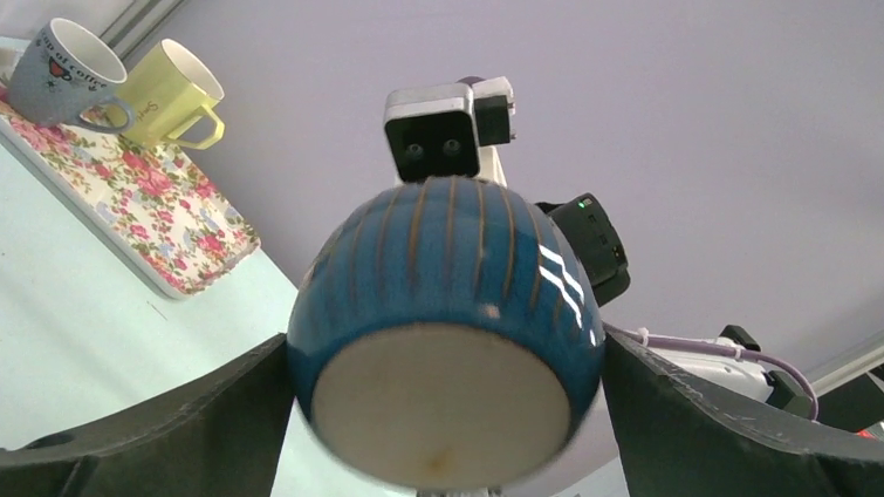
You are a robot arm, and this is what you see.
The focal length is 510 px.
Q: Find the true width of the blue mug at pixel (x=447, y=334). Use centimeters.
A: 7.6
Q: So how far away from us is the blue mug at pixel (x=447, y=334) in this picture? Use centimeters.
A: 10.4
